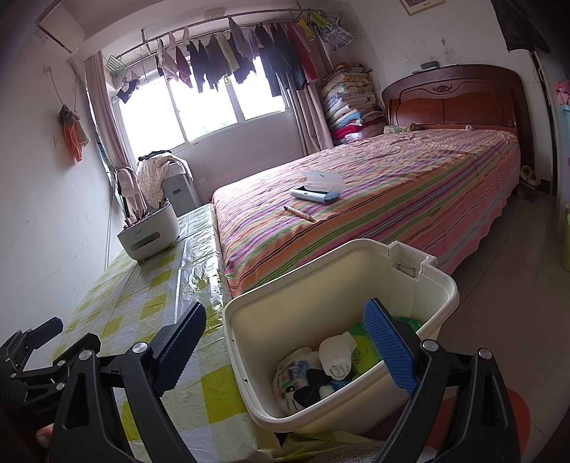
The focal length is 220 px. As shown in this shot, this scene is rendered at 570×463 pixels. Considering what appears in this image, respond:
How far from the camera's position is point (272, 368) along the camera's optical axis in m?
0.264

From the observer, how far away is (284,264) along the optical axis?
1.209 ft

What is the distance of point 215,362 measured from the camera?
0.184m

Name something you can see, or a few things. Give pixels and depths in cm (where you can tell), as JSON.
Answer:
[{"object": "black-and-white scrap", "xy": [303, 385], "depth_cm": 20.7}, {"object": "blue case", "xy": [317, 191]}, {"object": "green wrapper", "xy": [363, 349], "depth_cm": 24.5}, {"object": "pencil", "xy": [299, 213], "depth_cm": 45.4}, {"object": "cream plastic bin", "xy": [342, 281], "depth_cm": 29.0}]

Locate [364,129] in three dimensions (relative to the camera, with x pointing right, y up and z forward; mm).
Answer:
(927, 1313, 2187)

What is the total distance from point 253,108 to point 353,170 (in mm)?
2576

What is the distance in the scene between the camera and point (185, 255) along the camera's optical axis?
0.502 metres

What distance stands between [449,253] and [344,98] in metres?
2.360

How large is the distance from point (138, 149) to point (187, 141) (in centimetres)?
68.6

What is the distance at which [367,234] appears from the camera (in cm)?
42.3

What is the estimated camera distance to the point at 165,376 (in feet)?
0.207

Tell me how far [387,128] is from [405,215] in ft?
6.390

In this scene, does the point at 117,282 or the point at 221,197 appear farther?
the point at 221,197

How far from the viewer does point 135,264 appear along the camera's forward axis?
609mm

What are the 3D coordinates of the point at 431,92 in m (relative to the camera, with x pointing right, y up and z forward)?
(1.407, 1.446, 1.371)

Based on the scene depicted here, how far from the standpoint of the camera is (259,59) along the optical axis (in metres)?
2.000

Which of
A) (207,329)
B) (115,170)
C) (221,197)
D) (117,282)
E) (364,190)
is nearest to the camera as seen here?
(207,329)

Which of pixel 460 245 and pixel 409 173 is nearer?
pixel 409 173
